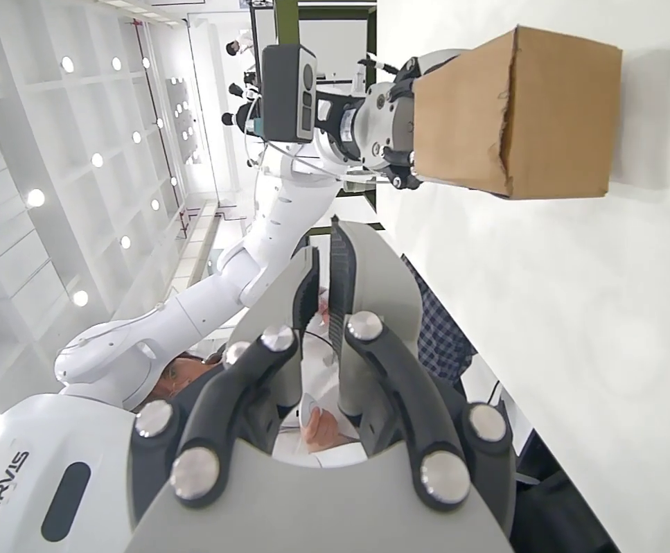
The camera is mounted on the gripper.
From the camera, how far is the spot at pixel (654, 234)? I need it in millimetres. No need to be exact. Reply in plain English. Maybe 176 millimeters.
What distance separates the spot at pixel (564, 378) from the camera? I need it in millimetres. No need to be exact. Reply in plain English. 271 millimeters from the camera.
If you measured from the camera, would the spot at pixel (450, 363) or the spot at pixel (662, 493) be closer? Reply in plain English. The spot at pixel (662, 493) is nearer the lens.
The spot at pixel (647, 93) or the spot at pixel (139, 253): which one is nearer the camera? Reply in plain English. That would be the spot at pixel (647, 93).
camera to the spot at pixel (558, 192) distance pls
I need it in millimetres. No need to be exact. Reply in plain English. Depth: 170 millimeters.
